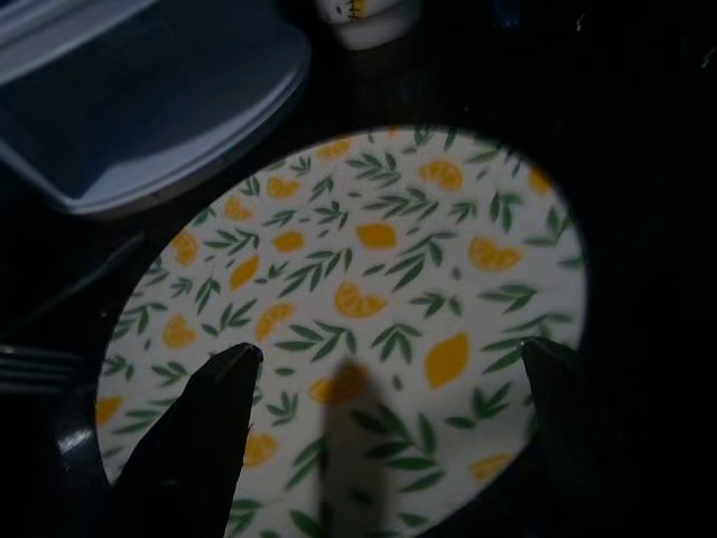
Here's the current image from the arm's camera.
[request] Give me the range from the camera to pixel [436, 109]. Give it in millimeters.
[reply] 256 millimeters
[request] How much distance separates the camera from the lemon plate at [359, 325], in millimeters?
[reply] 172 millimeters
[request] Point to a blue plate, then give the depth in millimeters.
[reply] Not in the image
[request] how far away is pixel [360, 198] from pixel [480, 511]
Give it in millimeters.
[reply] 145 millimeters
